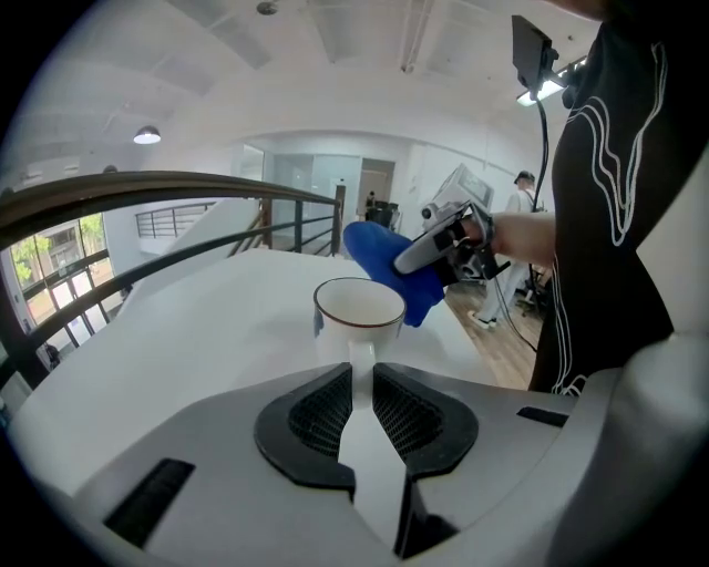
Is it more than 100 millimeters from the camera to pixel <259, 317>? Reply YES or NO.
YES
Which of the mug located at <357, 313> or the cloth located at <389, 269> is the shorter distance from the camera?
The mug is in front.
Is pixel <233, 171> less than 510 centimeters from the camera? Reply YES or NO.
YES
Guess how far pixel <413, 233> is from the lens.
Estimated at 302.4 centimeters.
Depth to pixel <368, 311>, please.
Estimated at 15.5 centimeters.
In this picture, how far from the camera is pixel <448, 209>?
Maybe 20.7 centimeters.
